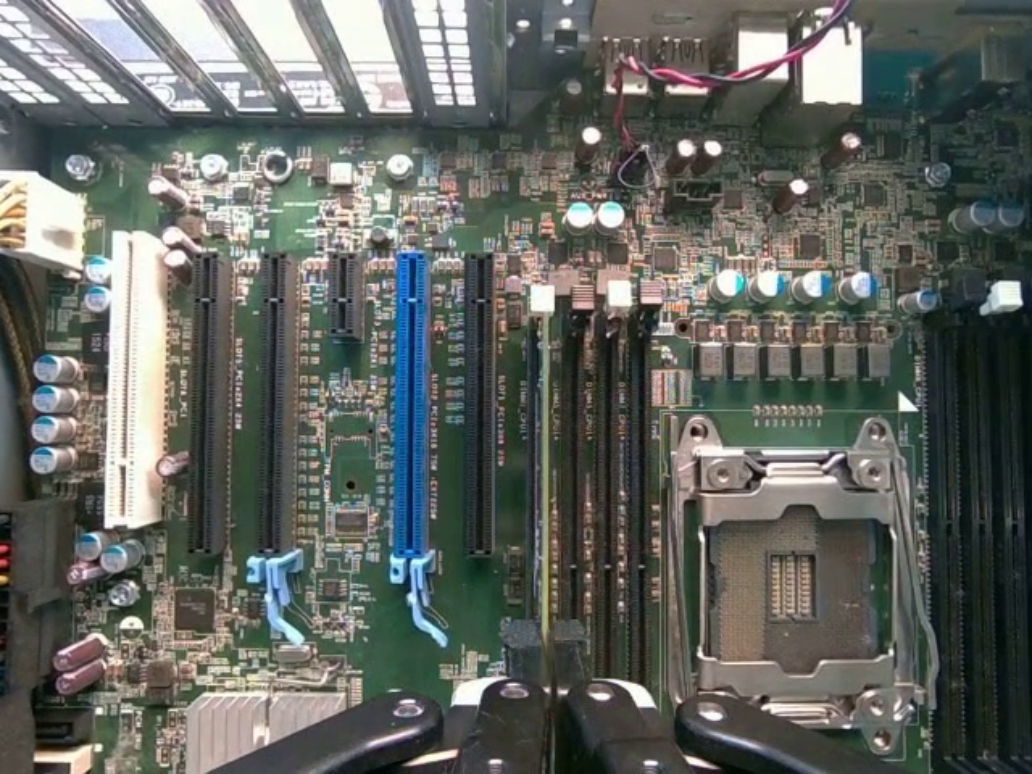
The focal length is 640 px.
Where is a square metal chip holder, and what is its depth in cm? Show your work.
Pixel: (798, 565)
Opposite edges: (666, 582), (919, 586)
Span in pixels = √((919 − 666)² + (586 − 582)²) = 253 px
Physical span ≈ 7.8 cm
Distance = focal length × physical span / span in pixels = 640 × 7.8 / 253 = 19.7 cm
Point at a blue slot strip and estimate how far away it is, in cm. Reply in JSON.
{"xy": [411, 402], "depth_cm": 18.9}
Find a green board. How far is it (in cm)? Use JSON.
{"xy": [355, 484], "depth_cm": 19.5}
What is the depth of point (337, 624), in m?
0.193
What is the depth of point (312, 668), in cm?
19.2
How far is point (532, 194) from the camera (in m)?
0.200
